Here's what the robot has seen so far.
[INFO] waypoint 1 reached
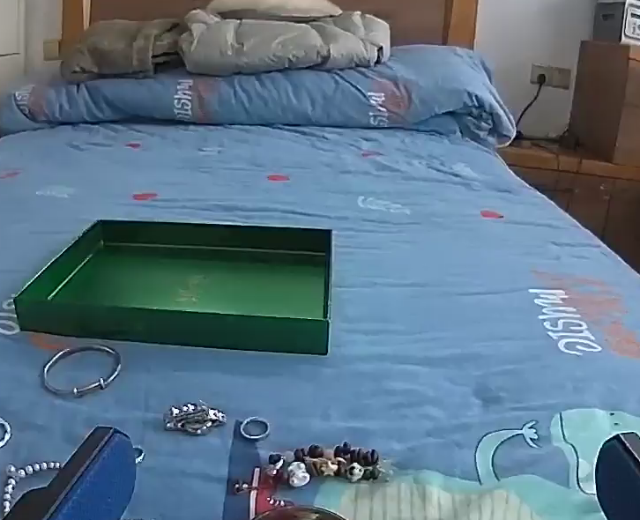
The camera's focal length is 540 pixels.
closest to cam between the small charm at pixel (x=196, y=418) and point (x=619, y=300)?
I'd say the small charm at pixel (x=196, y=418).

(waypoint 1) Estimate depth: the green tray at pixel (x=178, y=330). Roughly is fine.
Roughly 46cm from the viewpoint.

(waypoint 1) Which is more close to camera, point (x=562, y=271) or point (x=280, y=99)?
Point (x=562, y=271) is the nearer one.

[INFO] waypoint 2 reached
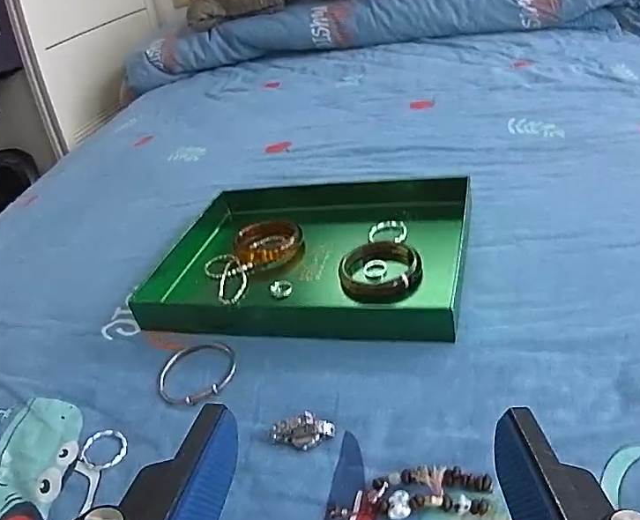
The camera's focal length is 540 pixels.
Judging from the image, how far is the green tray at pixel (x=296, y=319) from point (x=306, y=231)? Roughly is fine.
Around 18cm, point to point.

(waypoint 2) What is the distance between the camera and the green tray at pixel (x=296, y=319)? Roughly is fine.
44cm, roughly.

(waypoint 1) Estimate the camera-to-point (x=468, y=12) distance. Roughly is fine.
Roughly 179cm from the viewpoint.

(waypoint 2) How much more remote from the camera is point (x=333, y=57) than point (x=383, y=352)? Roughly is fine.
Close to 93cm.

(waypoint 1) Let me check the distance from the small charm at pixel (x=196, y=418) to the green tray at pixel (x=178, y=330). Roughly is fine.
Best guess: 11cm.

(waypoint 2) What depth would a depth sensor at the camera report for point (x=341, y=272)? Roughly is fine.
It's about 49cm away.

